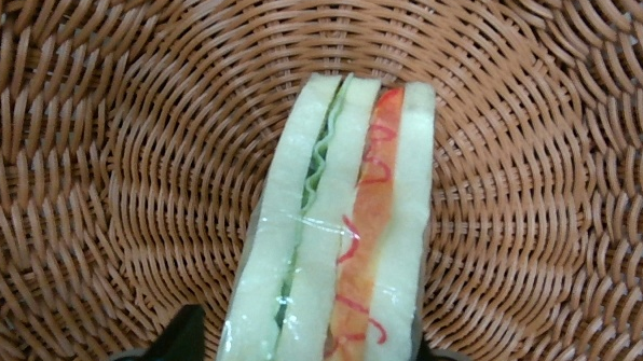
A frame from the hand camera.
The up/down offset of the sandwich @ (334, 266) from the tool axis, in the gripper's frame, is 3.7 cm up.
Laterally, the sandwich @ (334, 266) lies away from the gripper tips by 1.3 cm to the right.
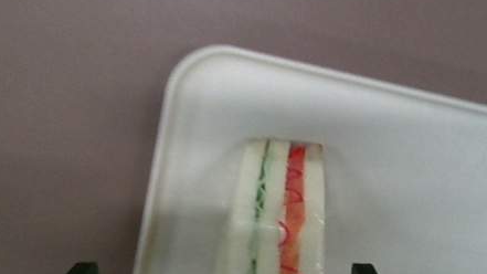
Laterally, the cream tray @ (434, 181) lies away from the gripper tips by 12.6 cm to the right.
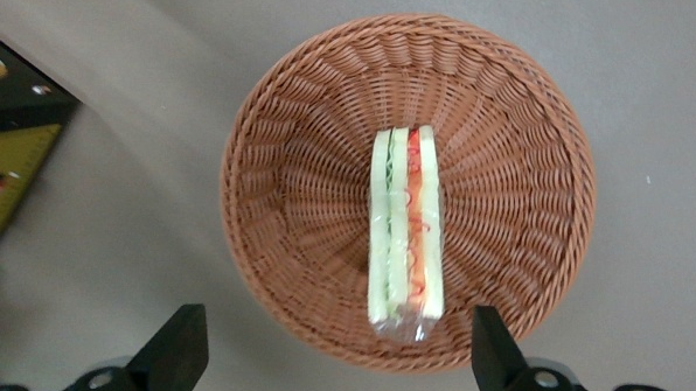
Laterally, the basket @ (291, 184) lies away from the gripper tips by 6.3 cm to the left.
